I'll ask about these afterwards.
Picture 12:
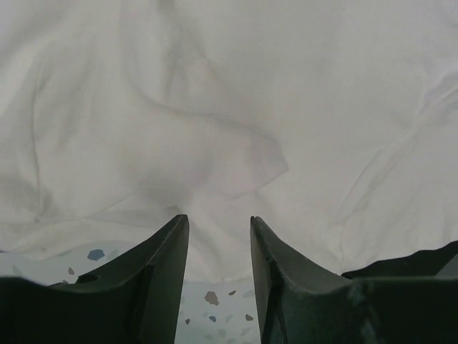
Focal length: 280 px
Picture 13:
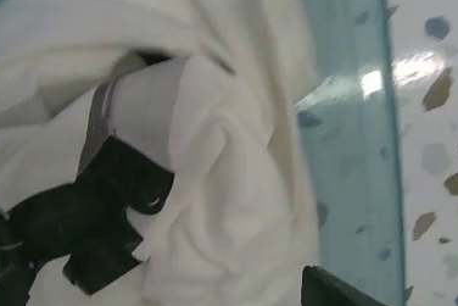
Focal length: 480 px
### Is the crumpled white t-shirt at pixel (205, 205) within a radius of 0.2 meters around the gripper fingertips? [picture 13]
yes

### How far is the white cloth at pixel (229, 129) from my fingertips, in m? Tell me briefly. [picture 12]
The white cloth at pixel (229, 129) sits 0.095 meters from the gripper's fingertips.

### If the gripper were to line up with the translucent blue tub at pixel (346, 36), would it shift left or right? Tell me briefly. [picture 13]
Relative to my fingers, the translucent blue tub at pixel (346, 36) is on my right.

